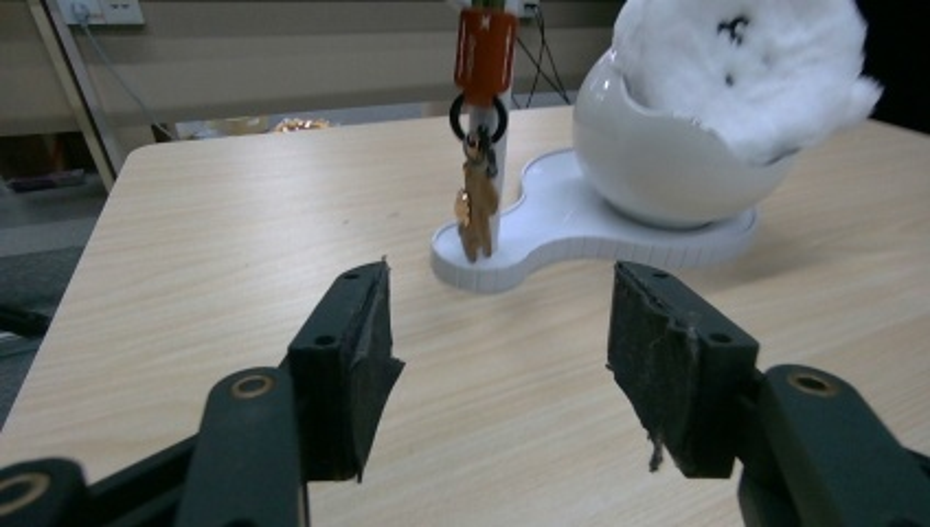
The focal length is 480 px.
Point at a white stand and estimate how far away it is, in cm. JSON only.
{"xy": [562, 225], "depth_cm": 30.4}
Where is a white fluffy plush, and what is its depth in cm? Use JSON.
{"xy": [744, 64], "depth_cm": 27.2}
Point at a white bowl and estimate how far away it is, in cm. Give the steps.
Position in the image: (661, 165)
Edge pixels: (576, 108), (746, 207)
Span in pixels = √((746 − 576)² + (207 − 108)²) = 197 px
Actual span ≈ 11.6 cm
Depth = focal length × actual span / span in pixels = 480 × 11.6 / 197 = 28.3 cm
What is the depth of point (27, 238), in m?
1.51
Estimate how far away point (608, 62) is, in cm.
28.1
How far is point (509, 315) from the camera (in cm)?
24.9
